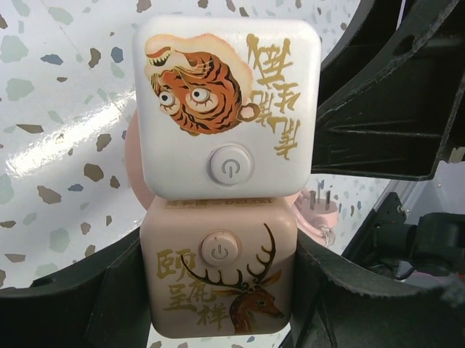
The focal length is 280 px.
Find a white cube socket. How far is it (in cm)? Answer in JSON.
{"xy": [227, 86], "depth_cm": 8.4}
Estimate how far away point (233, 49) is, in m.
0.08
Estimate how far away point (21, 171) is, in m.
0.23
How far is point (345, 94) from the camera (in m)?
0.13
